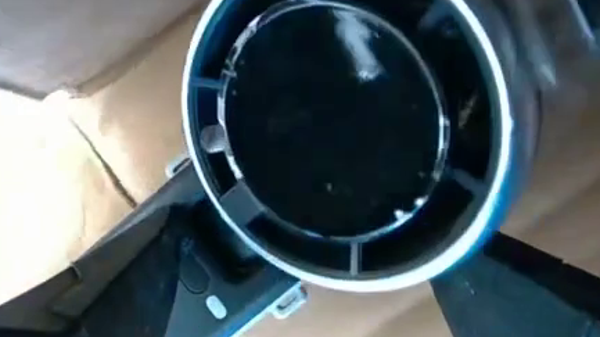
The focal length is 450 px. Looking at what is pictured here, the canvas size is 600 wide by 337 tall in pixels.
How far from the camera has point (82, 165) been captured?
0.17 meters

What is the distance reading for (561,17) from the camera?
0.17 metres

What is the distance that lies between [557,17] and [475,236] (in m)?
0.13

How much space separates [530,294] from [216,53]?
7.1 centimetres

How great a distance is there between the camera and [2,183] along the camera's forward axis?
6.79 inches

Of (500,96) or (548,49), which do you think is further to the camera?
(548,49)

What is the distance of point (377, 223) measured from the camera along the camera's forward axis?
89 mm

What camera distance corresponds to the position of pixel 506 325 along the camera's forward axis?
0.08 metres

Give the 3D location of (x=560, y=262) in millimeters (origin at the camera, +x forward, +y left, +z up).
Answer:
(81, -45, -16)

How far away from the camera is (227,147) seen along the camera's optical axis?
9.4cm

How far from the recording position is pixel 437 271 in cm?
8.0

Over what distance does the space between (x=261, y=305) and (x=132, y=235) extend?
36 millimetres

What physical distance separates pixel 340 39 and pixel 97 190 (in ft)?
0.42

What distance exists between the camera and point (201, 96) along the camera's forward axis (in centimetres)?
9.3

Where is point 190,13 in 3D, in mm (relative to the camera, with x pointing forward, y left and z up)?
(163, 41, 58)

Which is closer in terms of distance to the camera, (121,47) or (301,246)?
(301,246)

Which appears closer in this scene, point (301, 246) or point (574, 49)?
point (301, 246)

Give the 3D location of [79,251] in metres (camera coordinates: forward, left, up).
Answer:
(0.176, 0.089, -0.034)

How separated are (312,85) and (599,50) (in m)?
0.13

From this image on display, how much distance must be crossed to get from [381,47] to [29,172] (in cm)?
15.4

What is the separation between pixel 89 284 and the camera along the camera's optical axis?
6.4cm
